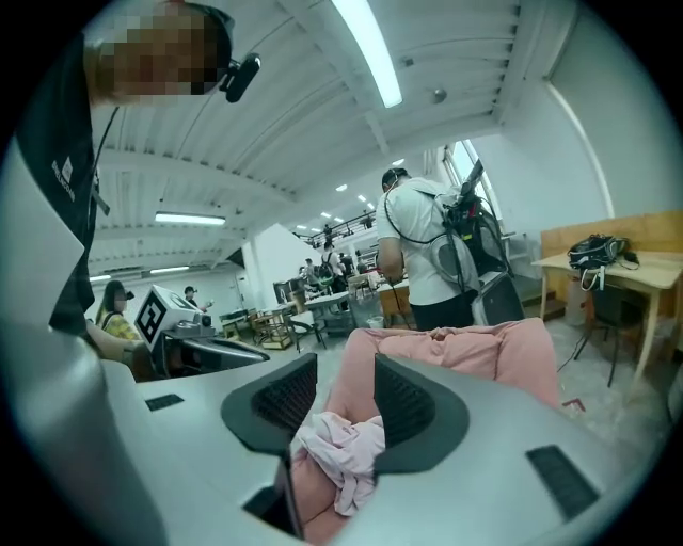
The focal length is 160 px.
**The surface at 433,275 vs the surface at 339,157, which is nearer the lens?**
The surface at 433,275.

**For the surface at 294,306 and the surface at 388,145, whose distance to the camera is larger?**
The surface at 294,306.

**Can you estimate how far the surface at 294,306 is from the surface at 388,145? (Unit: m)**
Roughly 3.79 metres.

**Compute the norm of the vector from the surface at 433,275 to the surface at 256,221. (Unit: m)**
Roughly 4.18 metres.

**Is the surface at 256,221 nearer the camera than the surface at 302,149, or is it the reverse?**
The surface at 302,149.

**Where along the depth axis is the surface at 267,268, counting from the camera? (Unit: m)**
Roughly 4.02 metres.

